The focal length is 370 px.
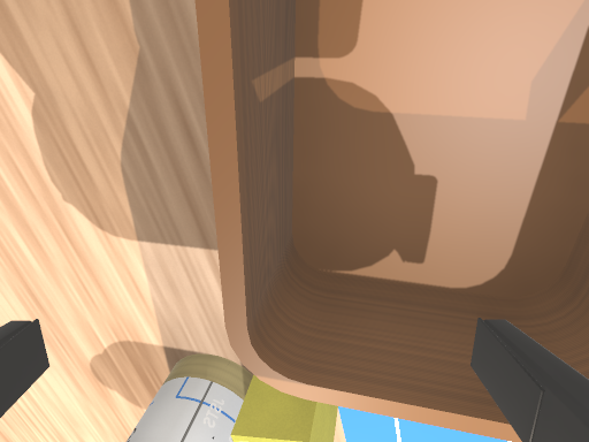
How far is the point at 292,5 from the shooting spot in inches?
4.07

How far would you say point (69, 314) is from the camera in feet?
0.656

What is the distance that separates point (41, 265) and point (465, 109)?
8.03 inches

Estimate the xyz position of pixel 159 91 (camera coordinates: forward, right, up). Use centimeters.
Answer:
(13.2, -4.9, 4.7)

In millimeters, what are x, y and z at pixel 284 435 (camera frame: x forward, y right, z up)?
(131, -4, -77)

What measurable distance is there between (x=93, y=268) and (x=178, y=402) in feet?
0.250

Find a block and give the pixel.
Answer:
[282,417]

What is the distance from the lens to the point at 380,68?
0.109 metres

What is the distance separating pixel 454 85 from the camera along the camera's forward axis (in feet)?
0.351

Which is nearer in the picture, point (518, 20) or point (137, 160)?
point (518, 20)

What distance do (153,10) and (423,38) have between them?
8.7 centimetres

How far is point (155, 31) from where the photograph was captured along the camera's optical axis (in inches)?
4.85

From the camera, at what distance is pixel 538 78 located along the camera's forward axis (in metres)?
0.102

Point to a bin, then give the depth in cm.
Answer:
(398,192), 12.5 cm

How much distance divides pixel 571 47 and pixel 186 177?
12.9 centimetres

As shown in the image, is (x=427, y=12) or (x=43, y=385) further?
(x=43, y=385)

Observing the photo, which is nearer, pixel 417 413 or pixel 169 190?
pixel 417 413

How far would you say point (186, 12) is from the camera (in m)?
0.118

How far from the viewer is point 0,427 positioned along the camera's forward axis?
27.8 cm
